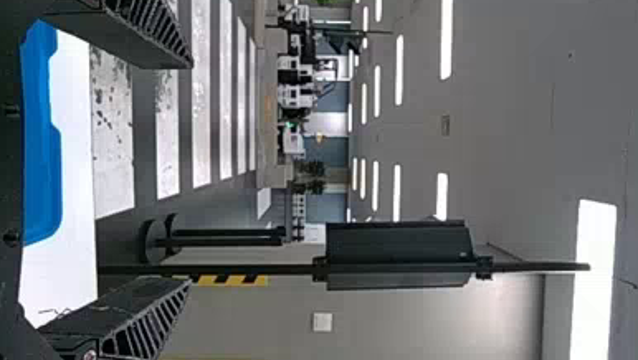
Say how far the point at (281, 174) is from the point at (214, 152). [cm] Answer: 329 cm
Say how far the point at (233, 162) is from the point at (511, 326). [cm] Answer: 368 cm
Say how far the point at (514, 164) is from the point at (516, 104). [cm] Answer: 47 cm
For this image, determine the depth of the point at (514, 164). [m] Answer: 2.82 m
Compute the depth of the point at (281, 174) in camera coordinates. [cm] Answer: 715 cm
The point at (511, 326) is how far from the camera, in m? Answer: 2.44 m
